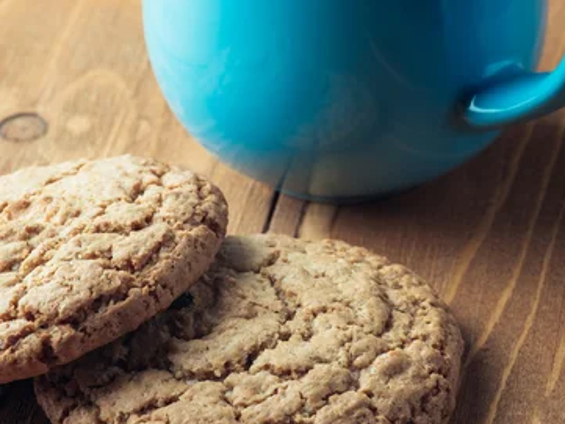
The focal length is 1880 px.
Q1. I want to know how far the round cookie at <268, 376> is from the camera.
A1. Its depth is about 372mm.

